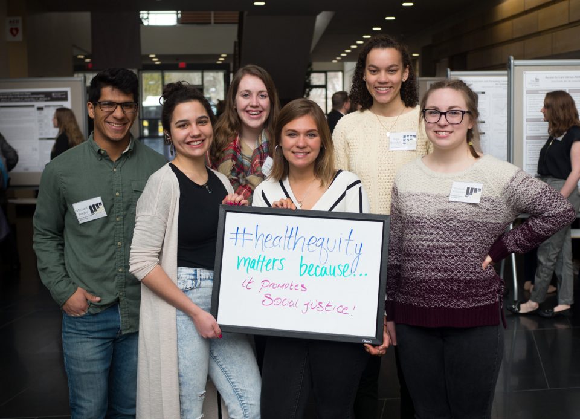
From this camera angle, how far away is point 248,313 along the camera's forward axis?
1.90 meters

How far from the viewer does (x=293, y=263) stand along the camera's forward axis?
190 cm

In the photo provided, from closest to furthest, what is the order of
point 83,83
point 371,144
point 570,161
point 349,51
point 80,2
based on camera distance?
point 371,144 → point 570,161 → point 83,83 → point 80,2 → point 349,51

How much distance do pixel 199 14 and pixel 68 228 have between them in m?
18.0

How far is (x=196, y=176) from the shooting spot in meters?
2.05

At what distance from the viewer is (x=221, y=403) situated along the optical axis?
2.12 m

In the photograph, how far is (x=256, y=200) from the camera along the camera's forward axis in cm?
207

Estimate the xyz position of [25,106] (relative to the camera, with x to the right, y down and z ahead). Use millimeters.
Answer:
(-2653, -1034, 5793)

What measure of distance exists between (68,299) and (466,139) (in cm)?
148

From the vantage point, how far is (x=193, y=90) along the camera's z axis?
207 centimetres

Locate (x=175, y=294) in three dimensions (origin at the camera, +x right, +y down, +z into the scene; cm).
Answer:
(-37, 28, 189)

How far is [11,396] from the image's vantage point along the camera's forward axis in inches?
139

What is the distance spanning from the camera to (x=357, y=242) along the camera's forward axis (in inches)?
73.2

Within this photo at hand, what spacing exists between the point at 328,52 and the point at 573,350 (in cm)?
1499

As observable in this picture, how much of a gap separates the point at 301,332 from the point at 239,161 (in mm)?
899

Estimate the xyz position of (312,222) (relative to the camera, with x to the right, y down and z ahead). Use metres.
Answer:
(0.07, 0.04, 1.88)

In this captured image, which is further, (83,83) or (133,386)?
(83,83)

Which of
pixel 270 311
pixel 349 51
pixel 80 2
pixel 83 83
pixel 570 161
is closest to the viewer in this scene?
pixel 270 311

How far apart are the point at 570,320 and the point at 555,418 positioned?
1976mm

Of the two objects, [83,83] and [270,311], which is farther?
[83,83]

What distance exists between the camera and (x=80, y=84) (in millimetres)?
5738

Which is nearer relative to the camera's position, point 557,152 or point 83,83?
point 557,152

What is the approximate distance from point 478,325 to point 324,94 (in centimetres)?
2486
